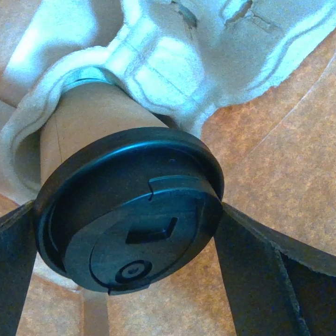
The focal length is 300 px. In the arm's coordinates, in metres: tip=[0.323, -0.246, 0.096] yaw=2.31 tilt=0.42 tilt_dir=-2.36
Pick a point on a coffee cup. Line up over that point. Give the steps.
Coffee cup: pixel (99, 122)
Where the gripper would land: (127, 209)
Error right in the image ≈ -0.013 m
Error up in the image ≈ 0.040 m
Image right, in the arm's axes = (cos(yaw), sin(yaw)) = (cos(2.31), sin(2.31)) = (-0.674, 0.739)
Image up, in the arm's axes = (-sin(yaw), cos(yaw)) = (-0.739, -0.674)
Move = error right × image right + error up × image up = -0.013 × (-0.674, 0.739) + 0.040 × (-0.739, -0.674) = (-0.021, -0.037) m
Target = tip + move = (0.323, -0.246) + (-0.021, -0.037) = (0.302, -0.283) m
Length of the move = √((-0.021)² + (-0.037)²) = 0.043 m
Already lined up (within 0.02 m)? 0.043 ≥ 0.02, so no
